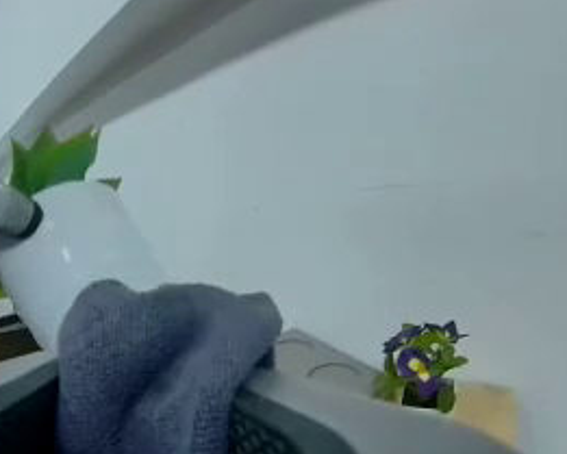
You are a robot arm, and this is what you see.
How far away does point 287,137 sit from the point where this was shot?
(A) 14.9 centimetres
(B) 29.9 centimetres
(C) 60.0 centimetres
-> C
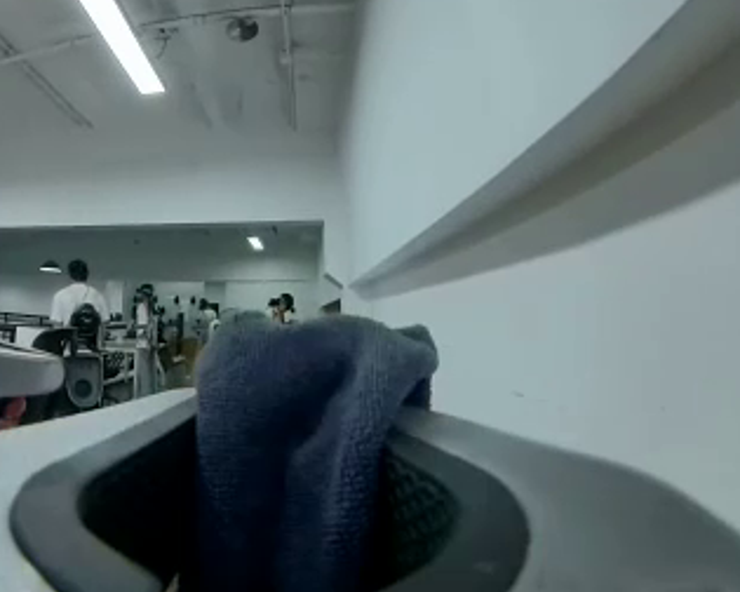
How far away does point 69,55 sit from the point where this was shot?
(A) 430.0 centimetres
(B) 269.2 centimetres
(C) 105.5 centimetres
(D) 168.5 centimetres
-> D
